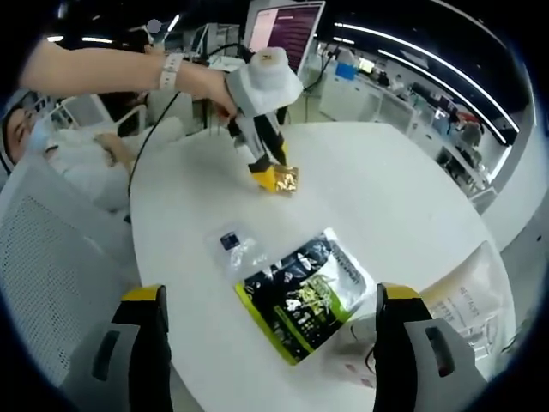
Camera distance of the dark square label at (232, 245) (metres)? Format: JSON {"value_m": 0.228}
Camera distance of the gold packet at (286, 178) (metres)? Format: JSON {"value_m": 0.298}
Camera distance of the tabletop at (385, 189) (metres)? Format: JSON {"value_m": 0.364}
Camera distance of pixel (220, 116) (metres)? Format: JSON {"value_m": 0.219}
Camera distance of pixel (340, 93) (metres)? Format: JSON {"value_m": 2.077}
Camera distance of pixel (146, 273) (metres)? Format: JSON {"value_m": 0.179}
